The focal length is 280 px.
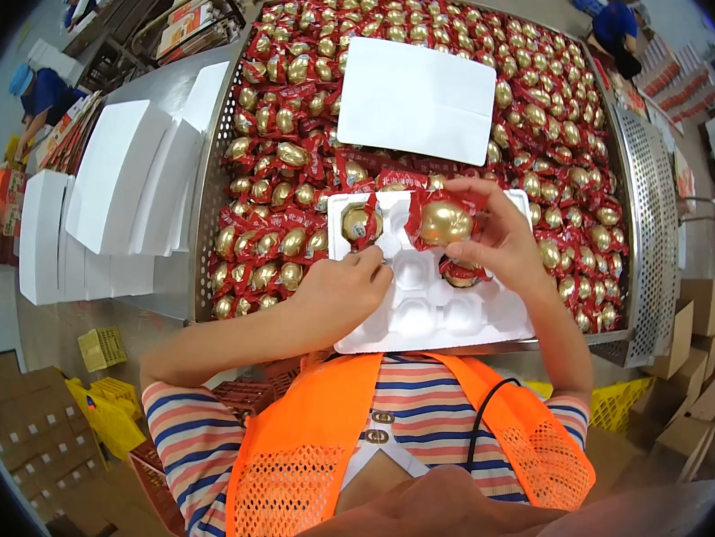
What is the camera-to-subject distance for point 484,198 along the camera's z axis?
232mm

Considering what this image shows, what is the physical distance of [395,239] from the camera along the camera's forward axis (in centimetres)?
33.8

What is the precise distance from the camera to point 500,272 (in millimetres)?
240

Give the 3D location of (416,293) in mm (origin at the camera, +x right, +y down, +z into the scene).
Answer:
(82, 35, 380)

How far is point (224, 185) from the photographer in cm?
51.9

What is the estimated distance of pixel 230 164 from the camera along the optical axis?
0.532 meters

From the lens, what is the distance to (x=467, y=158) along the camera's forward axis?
1.460 feet

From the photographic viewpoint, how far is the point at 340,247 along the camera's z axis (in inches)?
13.26

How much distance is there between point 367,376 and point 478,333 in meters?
0.149

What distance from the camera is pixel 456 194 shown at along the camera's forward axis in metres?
0.235

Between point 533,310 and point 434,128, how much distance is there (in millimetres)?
334

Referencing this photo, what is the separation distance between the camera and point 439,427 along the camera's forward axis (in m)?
0.232

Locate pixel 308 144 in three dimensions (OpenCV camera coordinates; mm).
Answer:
(-101, -249, 512)

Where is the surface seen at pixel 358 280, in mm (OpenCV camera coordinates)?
(1, 12, 260)

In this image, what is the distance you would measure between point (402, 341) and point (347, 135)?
12.68 inches
